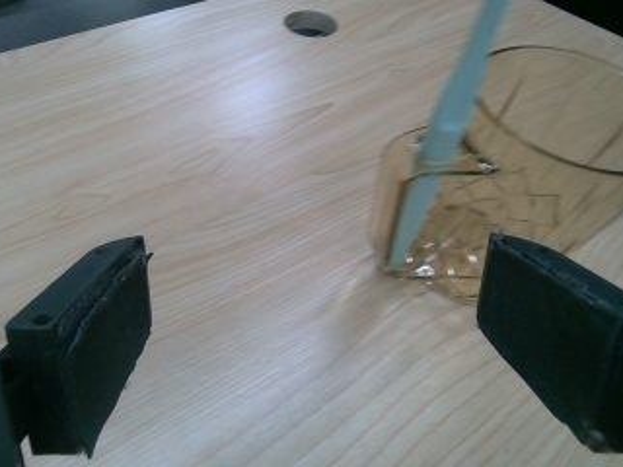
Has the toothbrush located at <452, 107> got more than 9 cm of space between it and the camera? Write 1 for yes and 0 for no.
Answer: 1
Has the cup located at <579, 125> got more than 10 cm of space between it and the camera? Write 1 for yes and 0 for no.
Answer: 1
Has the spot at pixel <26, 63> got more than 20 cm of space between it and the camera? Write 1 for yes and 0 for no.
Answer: 1
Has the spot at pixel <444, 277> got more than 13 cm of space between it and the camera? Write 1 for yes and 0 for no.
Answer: 1
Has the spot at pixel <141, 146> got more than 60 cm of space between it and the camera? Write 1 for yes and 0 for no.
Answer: 0
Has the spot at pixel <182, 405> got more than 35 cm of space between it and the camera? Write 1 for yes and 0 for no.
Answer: 0
